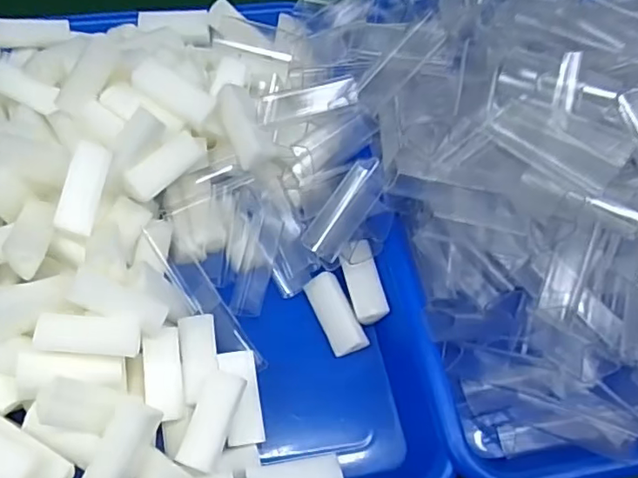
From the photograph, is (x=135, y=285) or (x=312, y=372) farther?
(x=312, y=372)

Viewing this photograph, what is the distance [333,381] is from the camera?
1.003 ft

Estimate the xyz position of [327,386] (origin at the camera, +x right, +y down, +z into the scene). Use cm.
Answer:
(0.4, 8.0, 30.5)

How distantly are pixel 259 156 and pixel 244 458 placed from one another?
6.18 inches

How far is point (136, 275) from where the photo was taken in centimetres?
26.5

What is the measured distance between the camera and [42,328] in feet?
0.79

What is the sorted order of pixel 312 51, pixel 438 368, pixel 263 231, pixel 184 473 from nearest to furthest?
1. pixel 184 473
2. pixel 438 368
3. pixel 263 231
4. pixel 312 51

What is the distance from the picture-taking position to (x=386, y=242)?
32.0 cm

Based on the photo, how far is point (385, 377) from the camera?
1.023 ft

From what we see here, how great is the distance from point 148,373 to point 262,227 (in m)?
0.10

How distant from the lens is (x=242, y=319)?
30.7 cm

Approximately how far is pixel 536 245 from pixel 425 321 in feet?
0.22

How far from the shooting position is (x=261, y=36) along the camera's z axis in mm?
384

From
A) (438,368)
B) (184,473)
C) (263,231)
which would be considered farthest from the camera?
(263,231)

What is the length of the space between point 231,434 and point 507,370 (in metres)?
0.15

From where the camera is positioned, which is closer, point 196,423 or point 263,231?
point 196,423

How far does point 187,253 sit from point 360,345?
10.8 cm

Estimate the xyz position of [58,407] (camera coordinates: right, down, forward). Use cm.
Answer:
(-11.0, 7.1, 22.8)

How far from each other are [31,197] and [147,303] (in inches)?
3.32

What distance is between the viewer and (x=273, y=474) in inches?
10.32

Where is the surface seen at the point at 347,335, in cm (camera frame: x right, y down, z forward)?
(1.5, 5.3, 30.9)

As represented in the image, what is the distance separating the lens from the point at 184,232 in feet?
1.04

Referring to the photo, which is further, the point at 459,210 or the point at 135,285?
the point at 459,210
